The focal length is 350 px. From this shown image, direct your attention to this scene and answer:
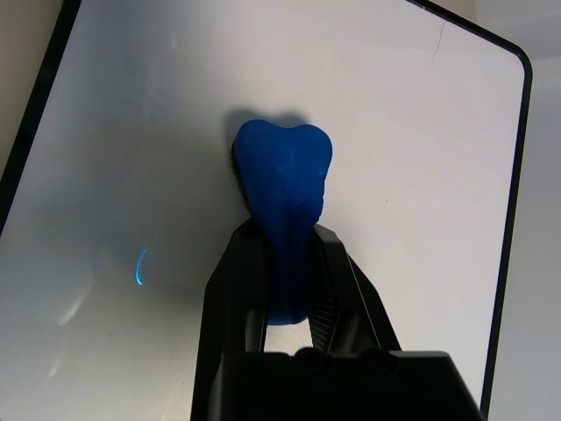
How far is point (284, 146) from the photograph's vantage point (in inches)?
5.03

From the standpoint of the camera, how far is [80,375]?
0.14m

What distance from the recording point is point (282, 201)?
0.406ft

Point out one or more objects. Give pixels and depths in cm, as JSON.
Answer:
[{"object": "blue eraser", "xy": [285, 175], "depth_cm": 12.5}]

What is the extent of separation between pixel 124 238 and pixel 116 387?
0.06 metres

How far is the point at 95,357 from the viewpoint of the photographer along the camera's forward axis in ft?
0.46

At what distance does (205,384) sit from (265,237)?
59 mm

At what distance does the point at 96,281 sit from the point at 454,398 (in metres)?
0.13

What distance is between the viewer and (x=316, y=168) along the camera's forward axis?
5.13 inches

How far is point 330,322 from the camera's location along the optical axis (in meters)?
0.09

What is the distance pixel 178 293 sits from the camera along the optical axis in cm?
15.2

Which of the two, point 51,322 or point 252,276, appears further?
point 51,322

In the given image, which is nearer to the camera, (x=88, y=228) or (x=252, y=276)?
(x=252, y=276)

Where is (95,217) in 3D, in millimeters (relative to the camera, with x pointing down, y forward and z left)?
(3, 141, 74)

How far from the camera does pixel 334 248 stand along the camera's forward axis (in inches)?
4.30

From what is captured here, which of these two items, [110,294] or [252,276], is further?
[110,294]

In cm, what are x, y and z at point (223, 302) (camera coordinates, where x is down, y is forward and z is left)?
(2.4, 8.9, 1.3)

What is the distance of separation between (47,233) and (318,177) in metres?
0.11
